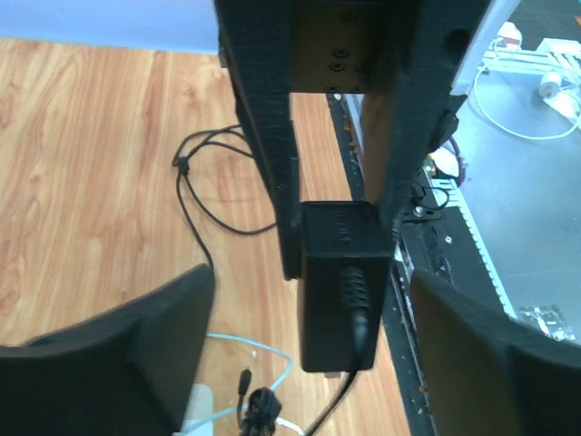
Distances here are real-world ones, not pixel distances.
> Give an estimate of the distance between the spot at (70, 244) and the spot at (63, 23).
About 0.443 metres
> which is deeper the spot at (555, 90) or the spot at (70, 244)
The spot at (555, 90)
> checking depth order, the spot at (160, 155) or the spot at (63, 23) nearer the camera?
The spot at (160, 155)
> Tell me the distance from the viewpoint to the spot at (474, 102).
About 0.673 metres
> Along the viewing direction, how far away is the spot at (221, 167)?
About 0.505 metres
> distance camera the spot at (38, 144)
About 0.485 metres
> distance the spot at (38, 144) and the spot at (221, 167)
About 0.217 metres
